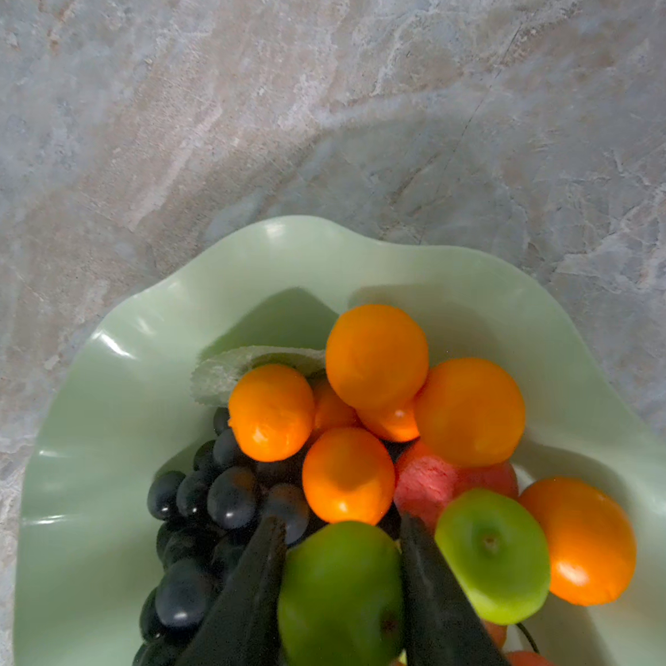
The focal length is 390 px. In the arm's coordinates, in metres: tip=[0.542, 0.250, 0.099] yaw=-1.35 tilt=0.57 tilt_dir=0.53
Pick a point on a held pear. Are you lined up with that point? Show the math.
Held pear: at (340, 592)
Where the gripper would land: (335, 537)
Error right in the image ≈ 0.004 m
Error up in the image ≈ -0.004 m
Image right, in the arm's axes = (cos(yaw), sin(yaw)) = (cos(-1.35), sin(-1.35)) = (0.219, -0.976)
Image up, in the arm's axes = (-sin(yaw), cos(yaw)) = (0.976, 0.219)
Move = error right * image right + error up * image up = 0.004 * (0.219, -0.976) + (-0.004) * (0.976, 0.219) = (-0.003, -0.005) m
Target = tip + move = (0.542, 0.250) + (-0.003, -0.005) = (0.539, 0.245) m
Length of the move = sqrt((-0.003)^2 + (-0.005)^2) = 0.006 m
Lined up (within 0.02 m)? 0.006 < 0.02, so yes
